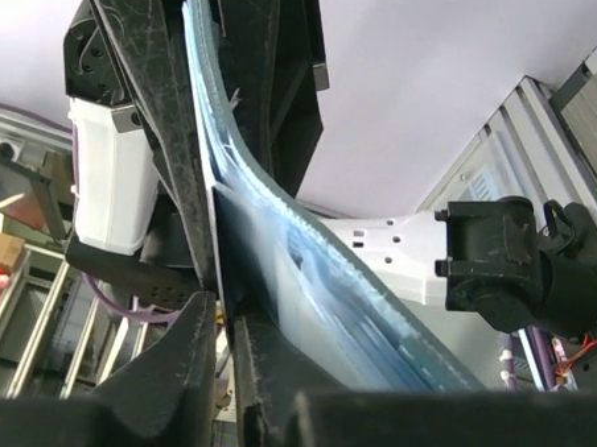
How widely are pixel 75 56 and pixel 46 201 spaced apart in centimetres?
42.9

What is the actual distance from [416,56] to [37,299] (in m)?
4.05

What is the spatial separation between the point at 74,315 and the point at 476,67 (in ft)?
12.87

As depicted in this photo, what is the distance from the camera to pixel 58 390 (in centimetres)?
379.4

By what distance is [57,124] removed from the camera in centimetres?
73.4

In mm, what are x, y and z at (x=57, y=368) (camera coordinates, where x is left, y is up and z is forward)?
(1703, -1028, 3850)

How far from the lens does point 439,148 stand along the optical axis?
78.4cm

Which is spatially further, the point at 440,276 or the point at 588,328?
the point at 588,328

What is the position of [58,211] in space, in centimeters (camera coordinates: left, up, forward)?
(30.7, 1.5, 70.3)

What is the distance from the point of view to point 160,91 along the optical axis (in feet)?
0.47

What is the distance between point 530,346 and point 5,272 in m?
4.17

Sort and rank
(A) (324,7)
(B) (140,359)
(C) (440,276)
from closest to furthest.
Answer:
(B) (140,359), (C) (440,276), (A) (324,7)

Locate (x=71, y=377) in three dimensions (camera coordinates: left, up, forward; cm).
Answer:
(156.1, -106.7, 376.8)

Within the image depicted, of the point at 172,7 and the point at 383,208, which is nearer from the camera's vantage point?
the point at 172,7

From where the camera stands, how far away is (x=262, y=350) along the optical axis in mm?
99

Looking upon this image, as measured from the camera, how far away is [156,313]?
1.680 feet

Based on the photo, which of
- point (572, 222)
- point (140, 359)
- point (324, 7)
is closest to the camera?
point (140, 359)

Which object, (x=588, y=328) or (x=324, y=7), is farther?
(x=324, y=7)

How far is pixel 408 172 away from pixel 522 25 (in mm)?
232

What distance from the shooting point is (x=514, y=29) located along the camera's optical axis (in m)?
0.66

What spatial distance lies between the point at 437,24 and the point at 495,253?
13.03 inches

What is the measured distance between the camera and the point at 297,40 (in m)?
0.18

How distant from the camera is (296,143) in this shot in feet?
0.62
